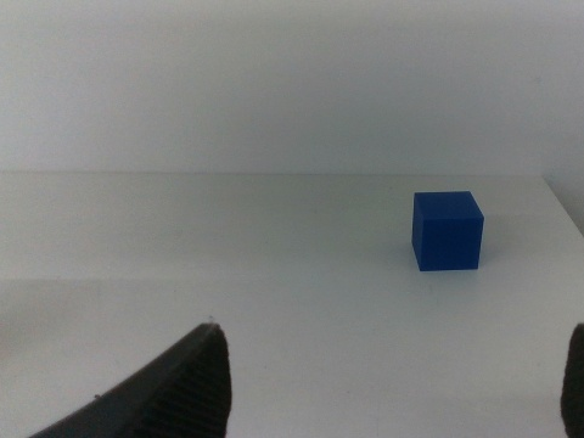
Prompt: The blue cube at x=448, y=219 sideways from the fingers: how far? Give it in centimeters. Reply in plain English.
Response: The arm's lateral step to align the jaws with the blue cube at x=448, y=219 is 5.7 cm right.

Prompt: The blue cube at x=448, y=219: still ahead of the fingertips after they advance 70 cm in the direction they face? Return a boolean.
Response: false

